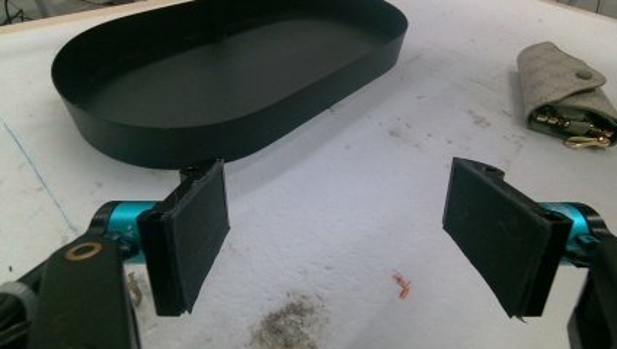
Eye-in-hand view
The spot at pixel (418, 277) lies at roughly 14.8 centimeters from the camera.
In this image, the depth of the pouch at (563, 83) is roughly 23.7 centimeters.
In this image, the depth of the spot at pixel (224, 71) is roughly 25.7 centimeters.
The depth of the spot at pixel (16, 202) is 15.5 centimeters.
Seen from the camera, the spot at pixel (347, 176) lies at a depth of 19.0 centimeters.
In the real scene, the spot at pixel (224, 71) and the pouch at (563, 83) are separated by 26.2 centimeters, point to point.
